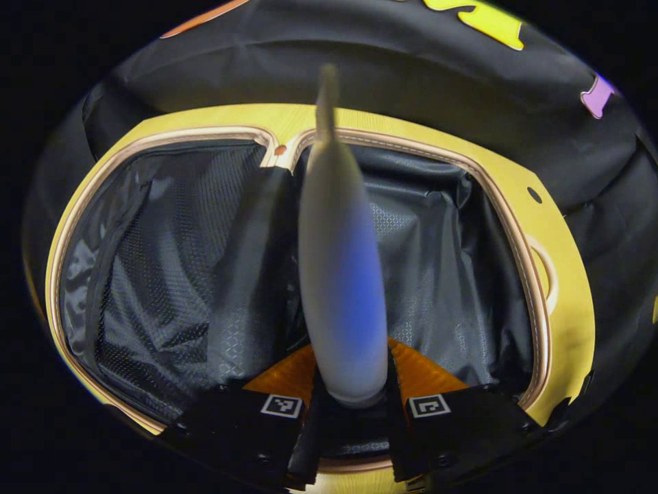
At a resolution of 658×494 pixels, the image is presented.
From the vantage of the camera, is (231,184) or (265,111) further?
(265,111)

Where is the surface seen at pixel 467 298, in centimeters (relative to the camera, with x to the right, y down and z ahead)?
(13.0, 5.6, 17.1)

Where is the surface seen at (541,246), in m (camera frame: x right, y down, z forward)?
(0.362, -0.002, 0.239)

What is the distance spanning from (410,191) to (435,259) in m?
0.095

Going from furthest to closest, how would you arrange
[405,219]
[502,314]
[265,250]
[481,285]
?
[405,219]
[481,285]
[502,314]
[265,250]

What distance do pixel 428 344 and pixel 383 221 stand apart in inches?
5.43

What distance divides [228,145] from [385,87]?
30.0 centimetres

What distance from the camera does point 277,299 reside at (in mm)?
114

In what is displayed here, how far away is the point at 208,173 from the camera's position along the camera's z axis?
16.1cm

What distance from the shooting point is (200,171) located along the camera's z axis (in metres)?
0.161

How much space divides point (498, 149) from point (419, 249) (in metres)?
0.434

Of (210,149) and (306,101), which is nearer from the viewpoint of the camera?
(210,149)

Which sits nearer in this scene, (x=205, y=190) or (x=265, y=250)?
(x=265, y=250)

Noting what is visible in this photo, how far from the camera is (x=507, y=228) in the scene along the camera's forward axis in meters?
0.148

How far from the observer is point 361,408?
0.071 m

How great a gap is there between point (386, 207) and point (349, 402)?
199 millimetres

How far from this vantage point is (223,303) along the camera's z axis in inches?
3.91

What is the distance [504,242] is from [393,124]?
31.5cm

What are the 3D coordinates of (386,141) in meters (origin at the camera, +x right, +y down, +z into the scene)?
(0.055, -0.123, 0.193)

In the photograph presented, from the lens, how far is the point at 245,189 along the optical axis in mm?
143

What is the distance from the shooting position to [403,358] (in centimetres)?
10.0

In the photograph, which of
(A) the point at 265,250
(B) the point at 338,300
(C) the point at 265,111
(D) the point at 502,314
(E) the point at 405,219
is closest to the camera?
(B) the point at 338,300

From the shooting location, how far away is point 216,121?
0.967ft
